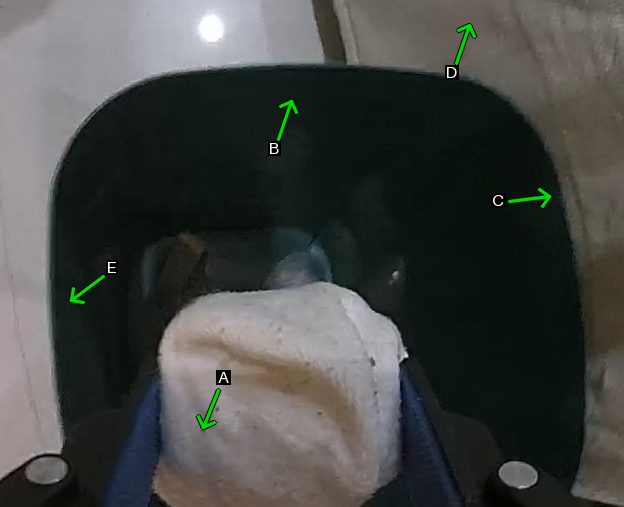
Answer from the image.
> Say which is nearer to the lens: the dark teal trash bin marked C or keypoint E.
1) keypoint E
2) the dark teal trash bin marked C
1) keypoint E
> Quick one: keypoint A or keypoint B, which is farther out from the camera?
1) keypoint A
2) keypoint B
2) keypoint B
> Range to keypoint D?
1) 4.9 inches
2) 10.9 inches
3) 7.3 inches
2) 10.9 inches
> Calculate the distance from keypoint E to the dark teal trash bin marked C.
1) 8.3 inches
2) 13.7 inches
1) 8.3 inches
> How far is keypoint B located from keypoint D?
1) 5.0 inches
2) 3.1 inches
1) 5.0 inches
